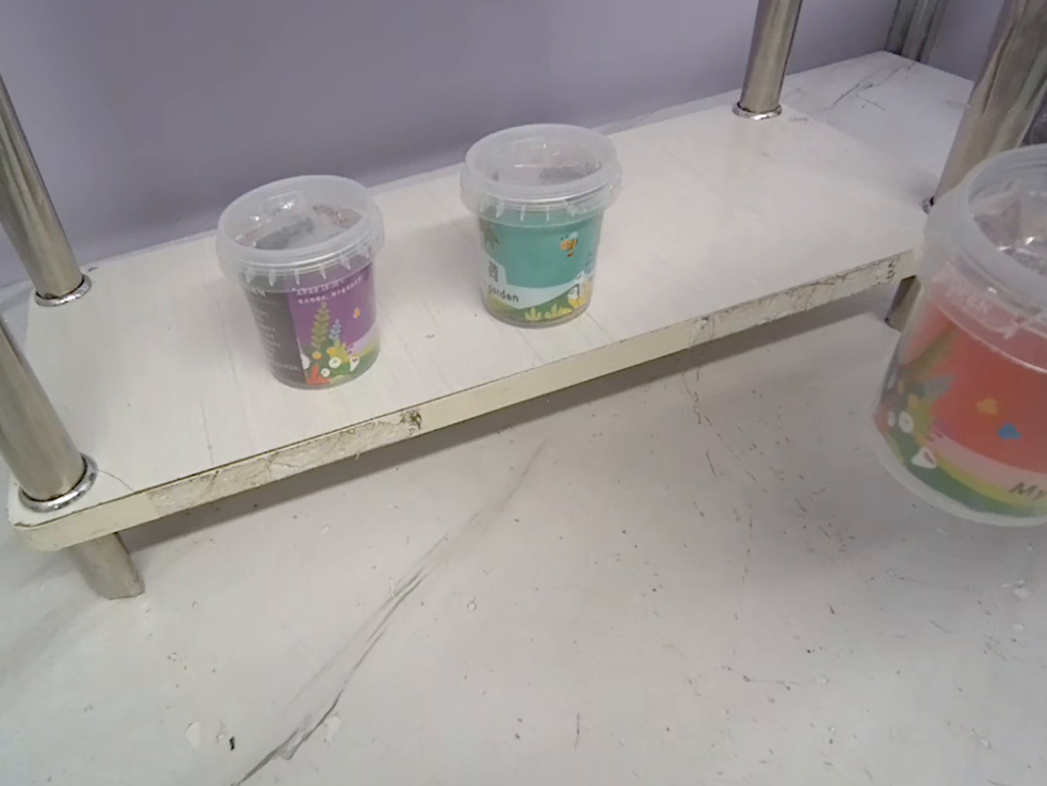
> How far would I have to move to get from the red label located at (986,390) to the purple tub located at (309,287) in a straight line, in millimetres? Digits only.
217
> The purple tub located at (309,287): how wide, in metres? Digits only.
0.057
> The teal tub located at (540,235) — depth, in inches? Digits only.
12.0
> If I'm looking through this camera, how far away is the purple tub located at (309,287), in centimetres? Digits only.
28.4
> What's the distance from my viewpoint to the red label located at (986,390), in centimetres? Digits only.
16.7
